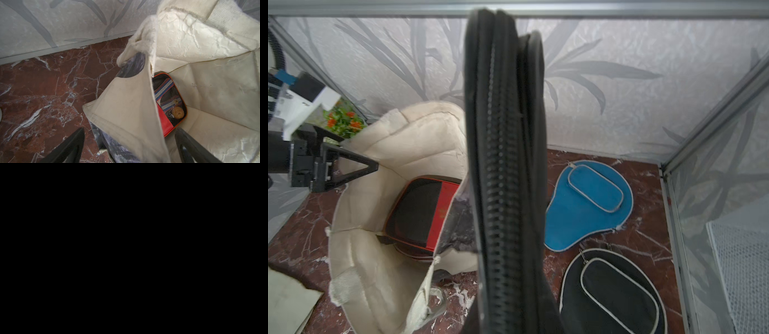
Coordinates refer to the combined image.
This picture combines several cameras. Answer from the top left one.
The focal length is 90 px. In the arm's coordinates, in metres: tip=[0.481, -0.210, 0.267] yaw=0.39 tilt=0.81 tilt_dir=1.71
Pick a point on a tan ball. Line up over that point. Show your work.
Tan ball: pixel (177, 112)
Spot straight below the gripper: (112, 118)
Error right in the image ≈ 0.217 m
Error up in the image ≈ 0.019 m
Image right, in the arm's axes = (cos(yaw), sin(yaw)) = (cos(0.39), sin(0.39)) = (0.925, 0.380)
Image up, in the arm's axes = (-sin(yaw), cos(yaw)) = (-0.380, 0.925)
Move = error right × image right + error up × image up = 0.217 × (0.925, 0.380) + 0.019 × (-0.380, 0.925) = (0.194, 0.100) m
Goal = tip + move = (0.481, -0.210) + (0.194, 0.100) = (0.675, -0.110) m
Distance to move = √(0.194² + 0.100²) = 0.218 m
Already lined up (within 0.02 m)? 0.218 ≥ 0.02, so no
